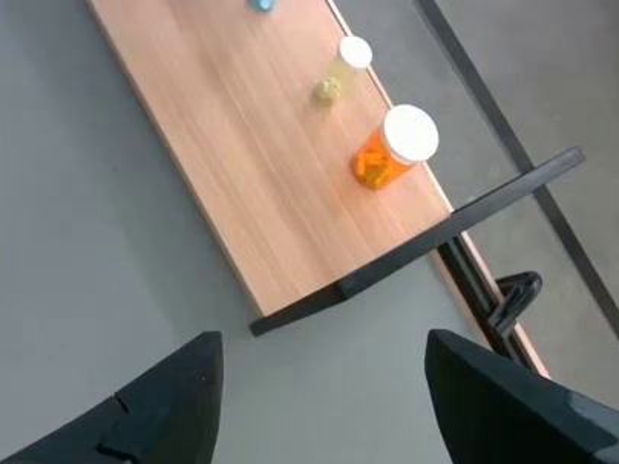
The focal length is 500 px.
Is the smaller pale bottle at (x=351, y=60) less than 70 cm from the gripper's fingertips? (yes/no) Yes
